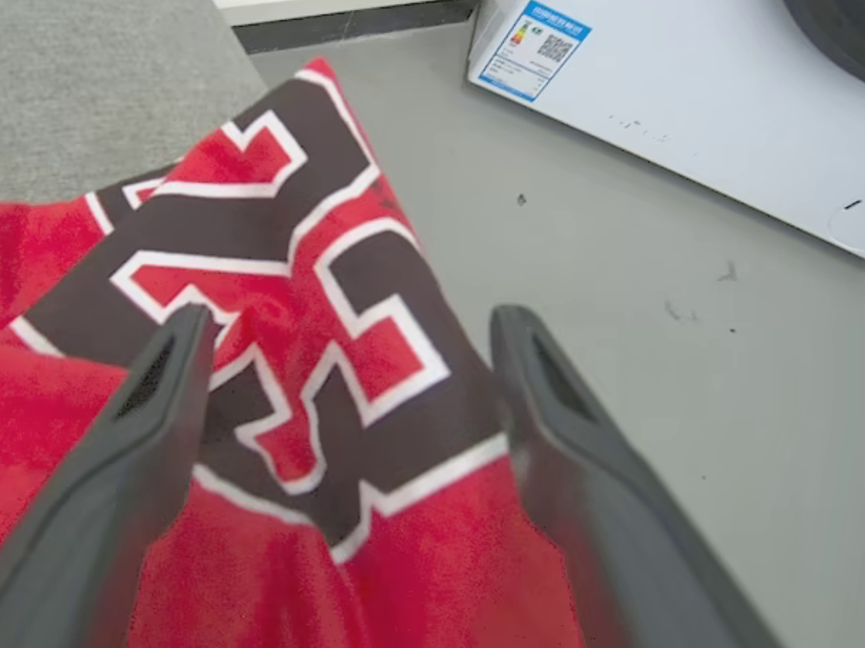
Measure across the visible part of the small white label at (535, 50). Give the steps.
Physical size ≈ 9.9 cm
Edge pixels: (509, 91), (559, 13)
Size in pixels = √((559 − 509)² + (91 − 13)²) = 93 px
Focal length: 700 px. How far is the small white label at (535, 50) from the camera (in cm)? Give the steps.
Depth = focal length × physical size / size in pixels = 700 × 9.9 / 93 = 74.5 cm
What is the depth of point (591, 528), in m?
0.073
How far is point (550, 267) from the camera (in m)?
0.742
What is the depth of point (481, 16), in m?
0.804
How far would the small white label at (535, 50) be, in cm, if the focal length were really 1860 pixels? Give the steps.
Depth = focal length × physical size / size in pixels = 1860 × 9.9 / 93 = 198.0 cm
